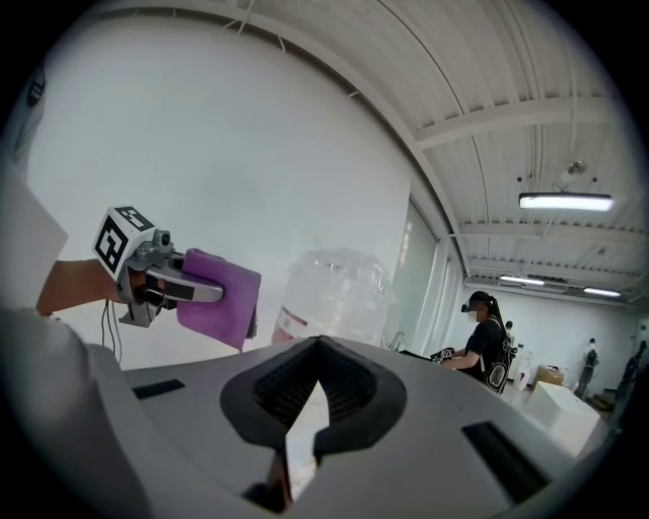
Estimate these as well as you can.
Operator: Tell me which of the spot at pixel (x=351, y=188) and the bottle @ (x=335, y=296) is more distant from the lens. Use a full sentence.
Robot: Ranking the spot at pixel (x=351, y=188) and the bottle @ (x=335, y=296) by depth, the farther comes out as the spot at pixel (x=351, y=188).
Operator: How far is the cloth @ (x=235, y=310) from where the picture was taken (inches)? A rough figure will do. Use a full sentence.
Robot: Seen from the camera, the cloth @ (x=235, y=310) lies at a depth of 8 inches.
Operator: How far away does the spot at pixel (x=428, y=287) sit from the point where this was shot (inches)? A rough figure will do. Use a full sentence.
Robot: Seen from the camera, the spot at pixel (x=428, y=287) lies at a depth of 85 inches.
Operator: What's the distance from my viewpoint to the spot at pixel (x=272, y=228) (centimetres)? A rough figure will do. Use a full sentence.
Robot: The depth of the spot at pixel (x=272, y=228) is 67 centimetres.
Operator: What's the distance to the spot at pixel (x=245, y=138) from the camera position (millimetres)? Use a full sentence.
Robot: From the lens, the spot at pixel (x=245, y=138) is about 558 millimetres away.
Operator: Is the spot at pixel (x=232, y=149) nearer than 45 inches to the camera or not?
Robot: yep
